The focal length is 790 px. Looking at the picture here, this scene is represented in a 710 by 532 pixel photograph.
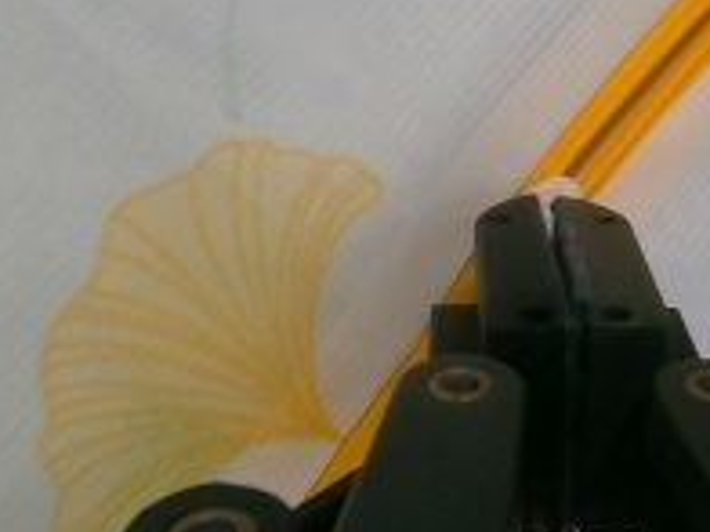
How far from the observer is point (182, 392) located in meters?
0.099

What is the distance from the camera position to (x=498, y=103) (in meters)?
0.113

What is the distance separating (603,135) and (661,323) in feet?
0.173

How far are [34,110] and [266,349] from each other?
0.131 ft

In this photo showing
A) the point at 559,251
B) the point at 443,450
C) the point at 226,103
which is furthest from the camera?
the point at 226,103

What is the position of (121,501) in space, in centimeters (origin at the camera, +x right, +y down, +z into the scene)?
(-2.6, 2.7, 9.5)

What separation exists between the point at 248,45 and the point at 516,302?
5.6cm

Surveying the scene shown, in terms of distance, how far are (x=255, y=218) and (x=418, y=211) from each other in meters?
0.021

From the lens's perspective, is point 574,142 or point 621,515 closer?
point 621,515

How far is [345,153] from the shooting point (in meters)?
0.108

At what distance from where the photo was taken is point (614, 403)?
7.1cm

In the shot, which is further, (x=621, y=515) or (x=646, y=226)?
(x=646, y=226)

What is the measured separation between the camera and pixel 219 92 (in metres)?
0.107

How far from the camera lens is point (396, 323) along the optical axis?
10.4 centimetres

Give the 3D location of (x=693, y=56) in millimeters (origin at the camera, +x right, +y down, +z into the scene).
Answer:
(55, -34, 121)

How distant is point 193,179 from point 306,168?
0.014m

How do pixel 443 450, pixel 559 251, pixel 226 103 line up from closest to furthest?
1. pixel 443 450
2. pixel 559 251
3. pixel 226 103

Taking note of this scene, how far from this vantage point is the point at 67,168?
4.03 inches

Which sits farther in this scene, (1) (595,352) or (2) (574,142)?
(2) (574,142)

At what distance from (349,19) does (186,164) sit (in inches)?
1.21

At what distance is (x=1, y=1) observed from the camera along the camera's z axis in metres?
0.106

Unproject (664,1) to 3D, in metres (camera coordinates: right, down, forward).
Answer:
(0.050, -0.043, 0.122)

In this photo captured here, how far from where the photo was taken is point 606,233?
85 millimetres
